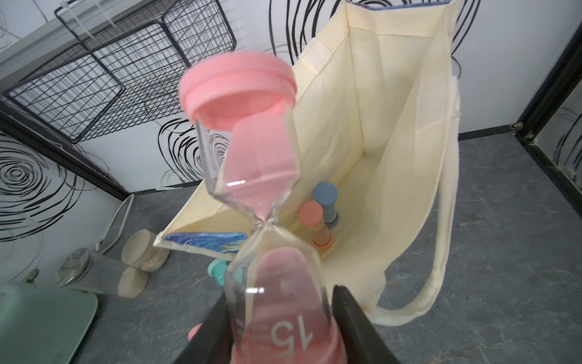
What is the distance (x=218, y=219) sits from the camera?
190mm

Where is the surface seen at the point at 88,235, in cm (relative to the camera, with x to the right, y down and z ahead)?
(-65.2, 16.7, 67.3)

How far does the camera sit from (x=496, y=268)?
31.5cm

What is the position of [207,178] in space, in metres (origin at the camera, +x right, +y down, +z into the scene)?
(-0.031, -0.001, 0.080)

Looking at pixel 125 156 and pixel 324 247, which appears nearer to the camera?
pixel 324 247

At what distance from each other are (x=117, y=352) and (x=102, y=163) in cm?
55.2

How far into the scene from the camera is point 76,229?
64.5 cm

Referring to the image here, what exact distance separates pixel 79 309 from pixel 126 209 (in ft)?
1.012

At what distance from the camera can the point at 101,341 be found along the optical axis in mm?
461

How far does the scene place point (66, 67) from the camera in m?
0.403

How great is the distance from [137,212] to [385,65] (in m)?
0.794

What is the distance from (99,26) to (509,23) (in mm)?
652

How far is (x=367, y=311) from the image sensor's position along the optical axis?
147mm

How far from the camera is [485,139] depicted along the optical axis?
433 millimetres

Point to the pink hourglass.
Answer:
[251,157]

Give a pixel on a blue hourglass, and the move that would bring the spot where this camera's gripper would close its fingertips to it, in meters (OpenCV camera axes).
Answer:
(327,202), offset (0.073, -0.017, 0.260)

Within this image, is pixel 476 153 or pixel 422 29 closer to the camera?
pixel 422 29

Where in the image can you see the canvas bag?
[393, 126]

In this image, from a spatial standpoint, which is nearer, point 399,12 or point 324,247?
point 399,12

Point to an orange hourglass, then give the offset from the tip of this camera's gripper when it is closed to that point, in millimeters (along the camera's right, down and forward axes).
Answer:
(315, 226), offset (51, 23, 260)

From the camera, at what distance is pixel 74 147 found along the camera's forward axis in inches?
25.66
